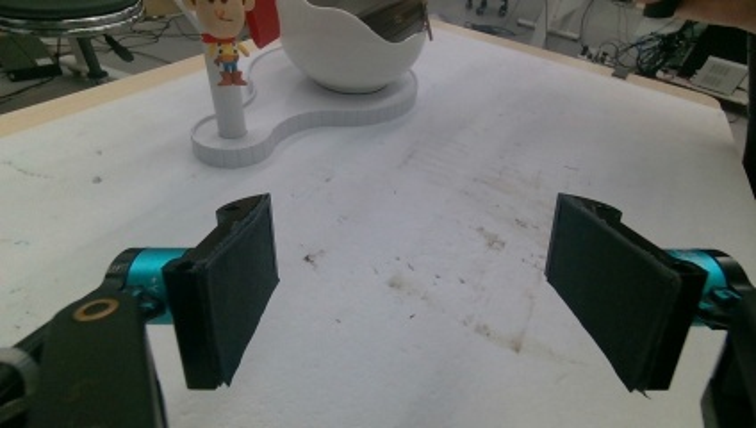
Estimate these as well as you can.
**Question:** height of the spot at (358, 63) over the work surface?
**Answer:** Its height is 5.3 cm.

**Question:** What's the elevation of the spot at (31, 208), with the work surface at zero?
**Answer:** Its height is 0.0 cm.

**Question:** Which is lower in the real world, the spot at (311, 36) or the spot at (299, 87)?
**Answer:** The spot at (299, 87) is lower.

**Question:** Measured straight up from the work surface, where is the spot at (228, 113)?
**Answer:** Its height is 3.1 cm.

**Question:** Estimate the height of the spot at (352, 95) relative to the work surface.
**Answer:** It's 1.6 cm up.

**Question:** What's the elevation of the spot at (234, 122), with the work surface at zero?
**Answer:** It's 2.5 cm up.

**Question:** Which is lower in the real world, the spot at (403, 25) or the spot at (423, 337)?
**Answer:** It's the spot at (423, 337).

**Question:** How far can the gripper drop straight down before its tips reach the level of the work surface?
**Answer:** The tips are 8.5 cm up.

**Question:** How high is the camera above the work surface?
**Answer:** The camera is at 16.0 cm.

